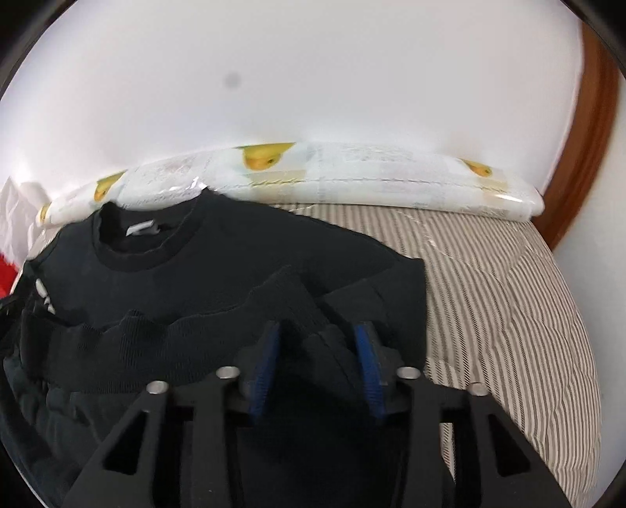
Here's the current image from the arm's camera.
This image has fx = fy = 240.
**The spot at (382, 105) or the spot at (348, 383): which one is nearer the camera?**
the spot at (348, 383)

**The spot at (214, 209) or the spot at (201, 320): which one is nearer the camera?**
the spot at (201, 320)

**Is the spot at (160, 319) more than 11 centimetres from where the picture was taken? Reply YES or NO.**
YES

